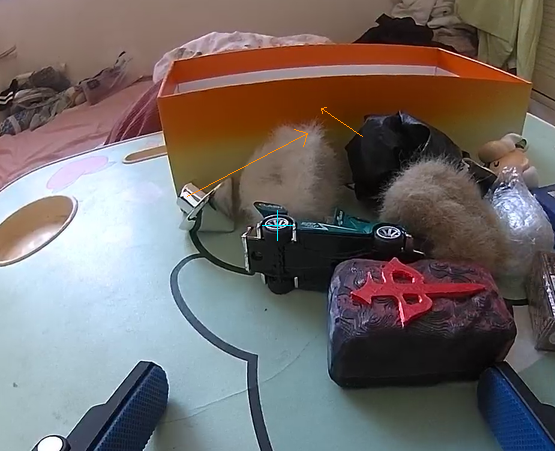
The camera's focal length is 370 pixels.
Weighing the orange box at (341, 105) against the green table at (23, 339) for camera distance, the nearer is the green table.
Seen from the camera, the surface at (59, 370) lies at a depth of 5 in.
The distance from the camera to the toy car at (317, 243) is 6 in.
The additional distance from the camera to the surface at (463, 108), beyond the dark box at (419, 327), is 4 in.
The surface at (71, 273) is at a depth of 7 in.
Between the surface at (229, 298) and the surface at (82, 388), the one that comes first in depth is the surface at (82, 388).
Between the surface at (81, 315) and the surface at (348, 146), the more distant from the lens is the surface at (348, 146).
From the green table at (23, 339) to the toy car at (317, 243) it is 6 in.
